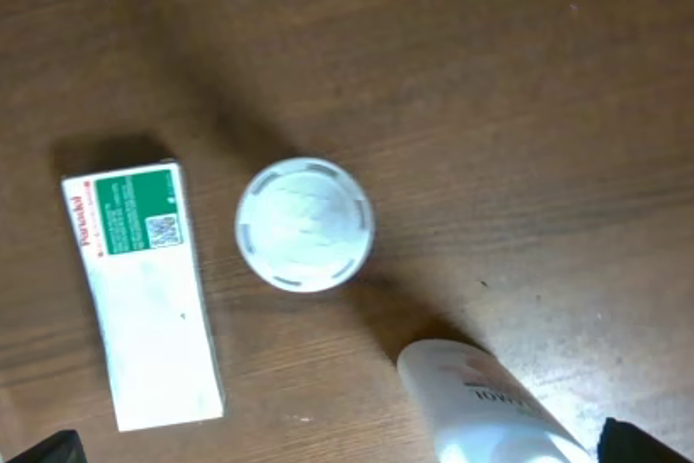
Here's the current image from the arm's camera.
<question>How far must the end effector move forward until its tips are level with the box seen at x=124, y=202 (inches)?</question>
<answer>6.2 in.</answer>
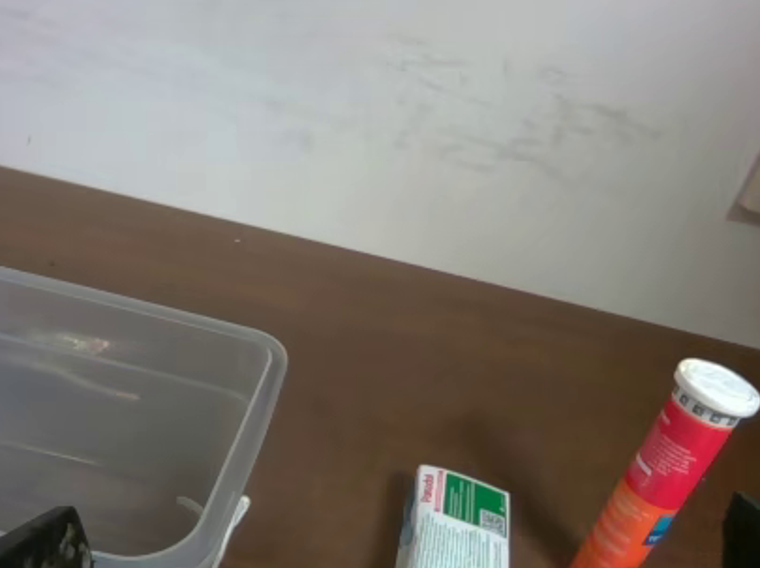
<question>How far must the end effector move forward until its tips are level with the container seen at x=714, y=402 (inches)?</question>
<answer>5.3 in.</answer>
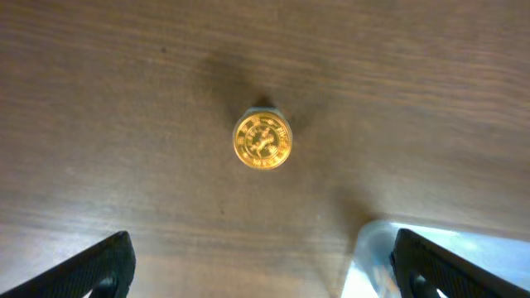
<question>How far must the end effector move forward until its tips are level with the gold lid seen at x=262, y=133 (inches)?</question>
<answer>3.8 in.</answer>
